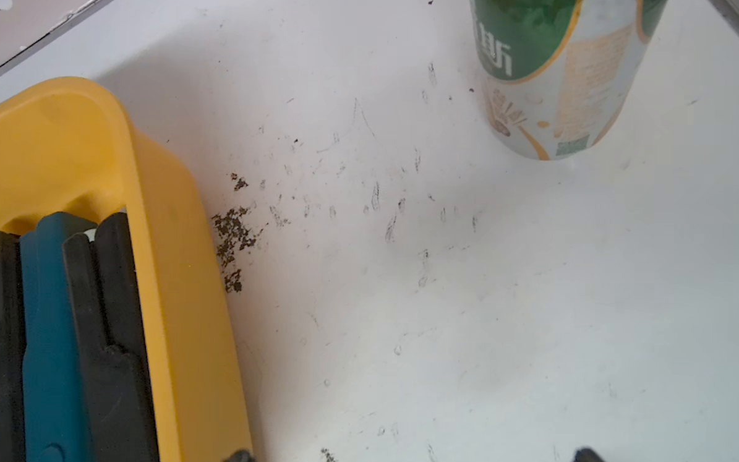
- Pick the nearer of pixel (555,406) and pixel (295,159).
- Pixel (555,406)
- Which is nearer to the camera, would you say: pixel (135,218) or pixel (419,38)?
- Pixel (135,218)
- Figure out whether pixel (736,446) or pixel (238,94) is nearer the camera.
- Pixel (736,446)
- depth of pixel (501,352)
Give it in inches.
- Around 7.5 inches
